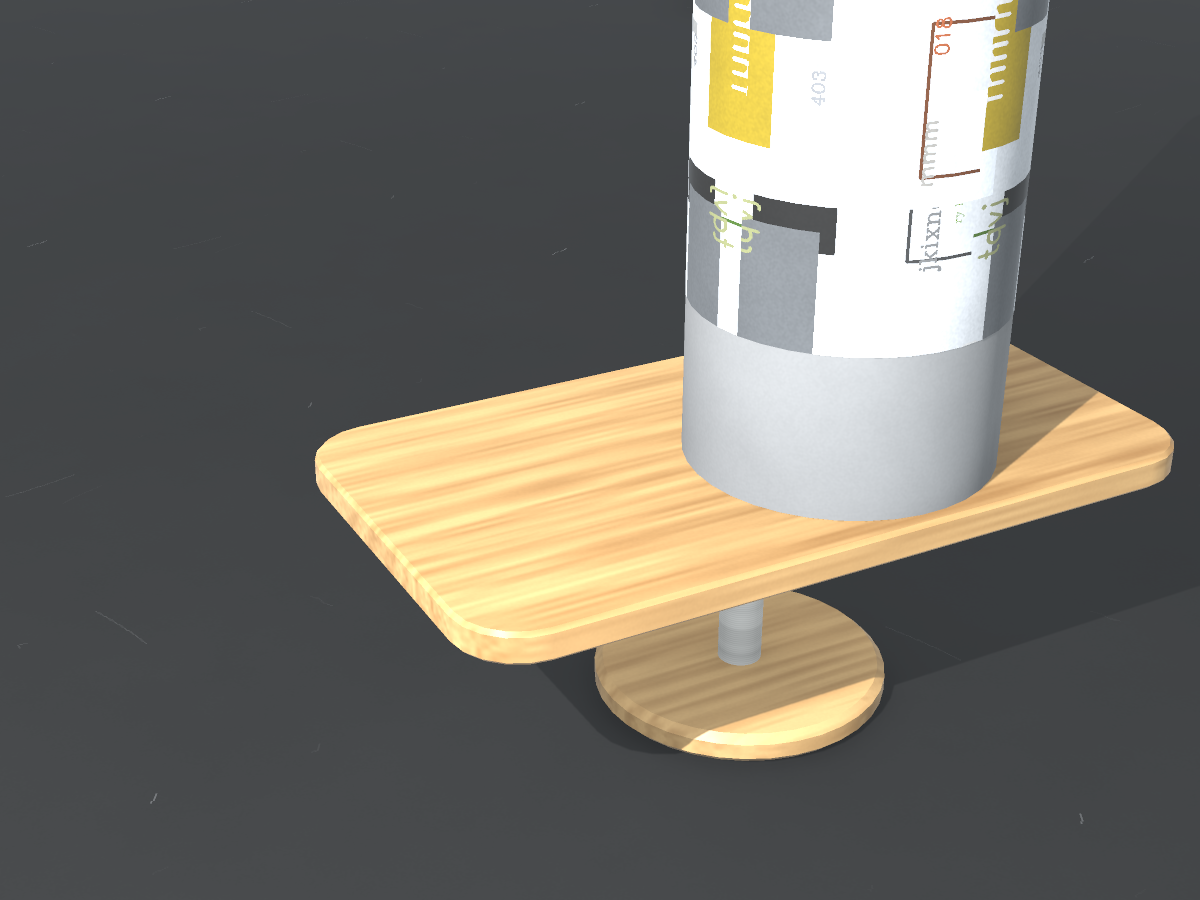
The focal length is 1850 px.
The distance of the surface at (534, 557) from the surface at (1010, 672) is about 15.3 cm.
Measured in 3D, the distance from the surface at (965, 676) to the surface at (743, 362) is 12.5 cm.
The surface at (965, 676) lies at roughly 48.3 cm from the camera.
A string stretched from the surface at (633, 569) to the surface at (1039, 858) would measure 11.6 cm.
Out of the surface at (1039, 858) and the surface at (1010, 672), closest to the camera is the surface at (1039, 858).
By my estimate, the surface at (743, 362) is 40.9 cm from the camera.
